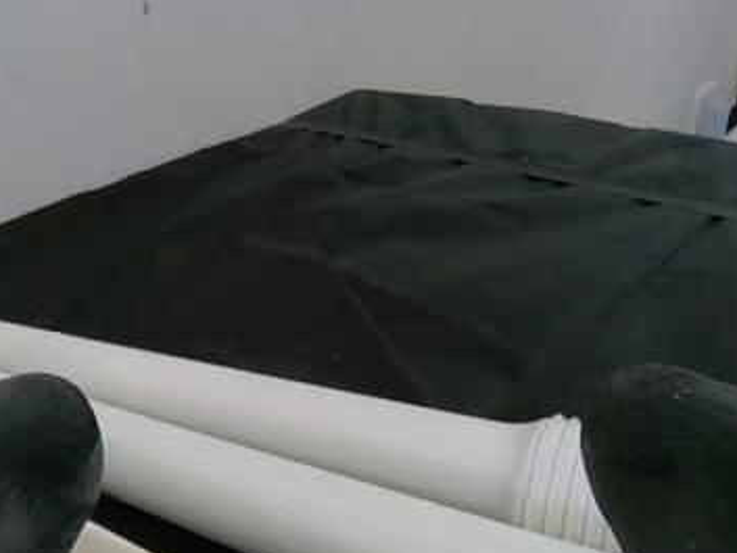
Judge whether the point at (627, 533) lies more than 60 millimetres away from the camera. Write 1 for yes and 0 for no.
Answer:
1
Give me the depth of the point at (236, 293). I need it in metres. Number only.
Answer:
0.415
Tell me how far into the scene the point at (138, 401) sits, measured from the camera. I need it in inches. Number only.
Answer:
12.1
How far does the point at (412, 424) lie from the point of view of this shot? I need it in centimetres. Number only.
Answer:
26.8
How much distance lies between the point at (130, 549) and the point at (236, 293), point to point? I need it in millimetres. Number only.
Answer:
207
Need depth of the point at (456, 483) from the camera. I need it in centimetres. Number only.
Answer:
25.7
